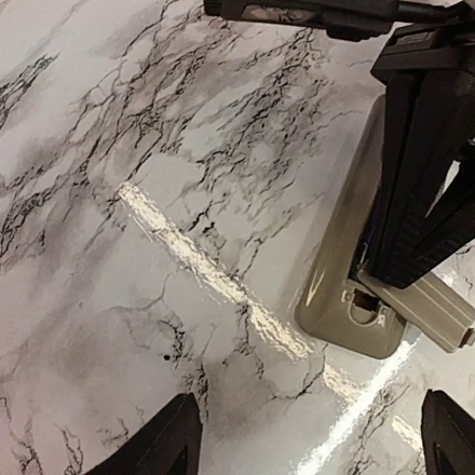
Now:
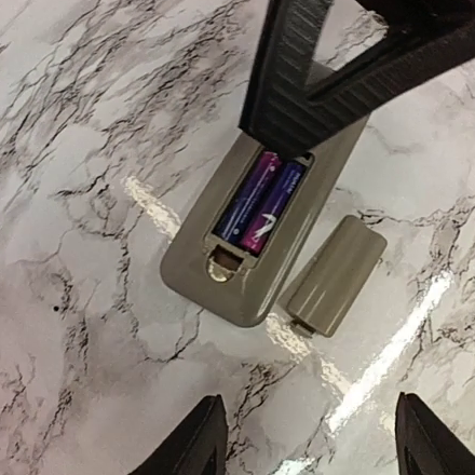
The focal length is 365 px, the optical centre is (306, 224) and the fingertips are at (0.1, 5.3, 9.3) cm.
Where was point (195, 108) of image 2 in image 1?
[296, 141]
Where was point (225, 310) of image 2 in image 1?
[366, 346]
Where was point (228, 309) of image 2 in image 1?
[369, 345]
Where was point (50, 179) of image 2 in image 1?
[141, 215]
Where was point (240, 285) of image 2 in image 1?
[380, 324]
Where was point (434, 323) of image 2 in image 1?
out of view
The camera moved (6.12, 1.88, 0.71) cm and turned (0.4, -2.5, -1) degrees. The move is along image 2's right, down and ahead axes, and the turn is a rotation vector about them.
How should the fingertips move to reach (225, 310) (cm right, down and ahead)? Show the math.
Same point in image 1: (366, 346)
Lens distortion: small
Without the rotation = (366, 346) rotated by (-0.4, 2.5, 1) degrees = (380, 351)
Disparity in x = 380 - 225 = 155 px
Pixels from centre = 380 - 306 = 74 px
Depth = (focal length · move right - pixels from centre · move ahead) / disparity = (365 · 6.12 - 74 · 0.71) / 155 = (2233.8 - 52.54) / 155 = 2181.26 / 155 = 14.1 cm
Right of the camera ≈ -3.3 cm
Down from the camera ≈ 3.4 cm
Offset = (right, down, depth) - fingertips = (-3.3, 3.4, 14.1) - (0.1, 5.3, 9.3) = (-3.4, -1.9, 4.8) cm
Between the fingers? no
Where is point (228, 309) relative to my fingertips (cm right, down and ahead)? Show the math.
Same point in image 1: (369, 345)
Lens distortion: small
Without the rotation = (369, 345) rotated by (-0.4, 2.5, 1) degrees = (384, 350)
Disparity in x = 384 - 228 = 156 px
Pixels from centre = 384 - 306 = 78 px
Depth = (focal length · move right - pixels from centre · move ahead) / disparity = (365 · 6.12 - 78 · 0.71) / 156 = (2233.8 - 55.38) / 156 = 2178.42 / 156 = 14.0 cm
Right of the camera = (x - centre x) · depth / focal length = (228 - 306) · 14.0 / 365 = -3.0 cm
Down from the camera = (y - centre y) · depth / focal length = (309 - 224) · 14.0 / 365 = 3.3 cm
Offset = (right, down, depth) - fingertips = (-3.0, 3.3, 14.0) - (0.1, 5.3, 9.3) = (-3.1, -2.0, 4.7) cm
Between the fingers? no
